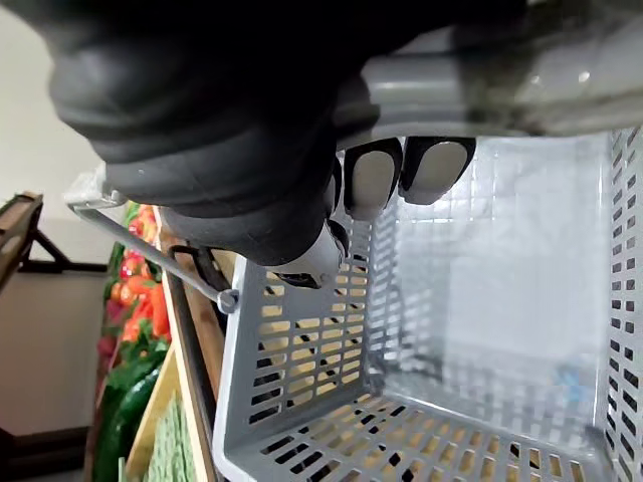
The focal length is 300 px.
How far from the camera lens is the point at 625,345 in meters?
0.215

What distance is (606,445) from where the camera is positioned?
22.9 cm

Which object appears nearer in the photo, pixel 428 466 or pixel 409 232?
pixel 428 466

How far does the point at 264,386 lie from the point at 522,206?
291 mm

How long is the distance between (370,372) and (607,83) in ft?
1.176

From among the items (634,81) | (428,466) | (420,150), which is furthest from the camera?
(428,466)

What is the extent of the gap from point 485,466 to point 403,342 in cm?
13.2

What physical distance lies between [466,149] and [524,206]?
25.7 centimetres

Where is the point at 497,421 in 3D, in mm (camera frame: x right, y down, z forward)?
(173, 159, 283)

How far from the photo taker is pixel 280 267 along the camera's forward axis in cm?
9.3

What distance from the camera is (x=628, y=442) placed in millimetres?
198

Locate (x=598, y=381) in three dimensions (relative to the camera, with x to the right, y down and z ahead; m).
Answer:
(0.231, 0.105, 0.241)

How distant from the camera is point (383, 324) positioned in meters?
0.361

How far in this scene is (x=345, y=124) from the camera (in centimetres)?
7.0

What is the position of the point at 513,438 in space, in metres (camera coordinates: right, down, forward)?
(0.179, 0.167, 0.268)

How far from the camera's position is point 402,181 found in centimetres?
9.9

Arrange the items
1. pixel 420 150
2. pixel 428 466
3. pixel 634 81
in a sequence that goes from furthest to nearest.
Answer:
pixel 428 466 > pixel 420 150 > pixel 634 81

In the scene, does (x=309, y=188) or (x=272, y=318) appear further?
(x=272, y=318)

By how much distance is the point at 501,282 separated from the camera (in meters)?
0.292

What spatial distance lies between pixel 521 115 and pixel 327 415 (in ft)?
1.036

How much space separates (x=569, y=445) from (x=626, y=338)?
0.105m

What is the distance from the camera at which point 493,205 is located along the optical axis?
0.994 ft

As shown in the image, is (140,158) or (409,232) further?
(409,232)
